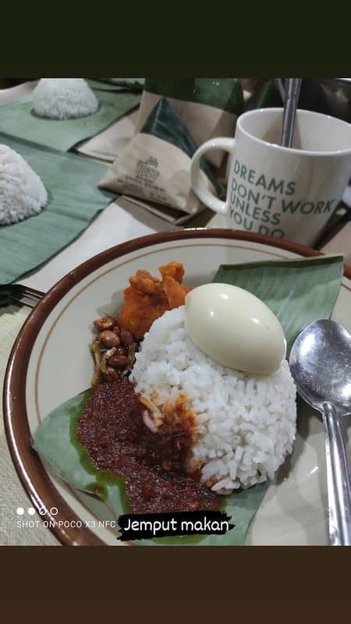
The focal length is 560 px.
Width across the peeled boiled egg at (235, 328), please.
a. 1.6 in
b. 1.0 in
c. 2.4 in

a

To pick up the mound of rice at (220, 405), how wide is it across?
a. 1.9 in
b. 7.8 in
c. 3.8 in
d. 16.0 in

c

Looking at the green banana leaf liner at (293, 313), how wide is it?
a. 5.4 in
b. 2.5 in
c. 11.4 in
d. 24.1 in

a

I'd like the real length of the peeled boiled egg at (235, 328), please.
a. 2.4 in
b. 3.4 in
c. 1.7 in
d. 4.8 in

a

